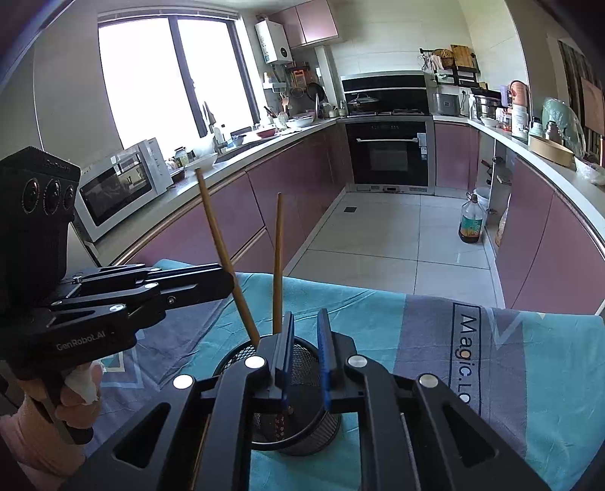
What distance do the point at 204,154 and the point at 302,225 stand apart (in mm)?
842

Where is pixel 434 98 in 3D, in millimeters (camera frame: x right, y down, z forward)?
(1215, -1528, 1509)

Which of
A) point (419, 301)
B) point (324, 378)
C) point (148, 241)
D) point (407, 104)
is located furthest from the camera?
point (407, 104)

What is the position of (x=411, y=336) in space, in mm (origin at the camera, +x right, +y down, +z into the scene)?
(122, 84, 233)

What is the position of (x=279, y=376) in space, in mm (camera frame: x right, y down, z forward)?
(-8, 39, 72)

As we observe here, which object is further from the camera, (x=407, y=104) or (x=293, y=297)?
(x=407, y=104)

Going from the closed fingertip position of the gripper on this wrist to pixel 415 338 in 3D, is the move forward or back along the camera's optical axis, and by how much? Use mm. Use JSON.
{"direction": "forward", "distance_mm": 100}

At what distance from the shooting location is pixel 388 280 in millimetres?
1297

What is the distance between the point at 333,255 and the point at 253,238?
2.169ft

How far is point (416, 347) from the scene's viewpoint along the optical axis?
22.1cm

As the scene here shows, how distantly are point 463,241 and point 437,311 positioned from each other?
4.996 ft

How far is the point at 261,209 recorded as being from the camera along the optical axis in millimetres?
1152

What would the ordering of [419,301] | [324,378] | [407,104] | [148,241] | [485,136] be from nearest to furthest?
[324,378]
[419,301]
[148,241]
[485,136]
[407,104]

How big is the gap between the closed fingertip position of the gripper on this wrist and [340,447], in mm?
142

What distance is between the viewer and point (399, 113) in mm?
1680

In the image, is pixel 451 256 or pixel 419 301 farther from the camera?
pixel 451 256

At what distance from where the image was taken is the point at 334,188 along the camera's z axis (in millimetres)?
2119

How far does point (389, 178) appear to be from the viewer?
2.085 metres

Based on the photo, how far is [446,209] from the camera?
1.747 meters

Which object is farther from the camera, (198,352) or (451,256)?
(451,256)

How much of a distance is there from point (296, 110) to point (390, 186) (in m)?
1.277

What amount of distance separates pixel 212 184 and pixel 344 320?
79.7 cm

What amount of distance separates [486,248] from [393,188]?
1.170 m

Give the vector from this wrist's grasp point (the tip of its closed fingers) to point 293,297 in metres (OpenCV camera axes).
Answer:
(-0.016, 0.014, 0.193)

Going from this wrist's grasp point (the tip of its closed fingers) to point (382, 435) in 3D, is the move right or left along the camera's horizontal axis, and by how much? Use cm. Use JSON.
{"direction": "right", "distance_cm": 1.8}

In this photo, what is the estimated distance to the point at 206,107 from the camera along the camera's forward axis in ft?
3.578

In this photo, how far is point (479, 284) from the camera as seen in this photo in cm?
107.3
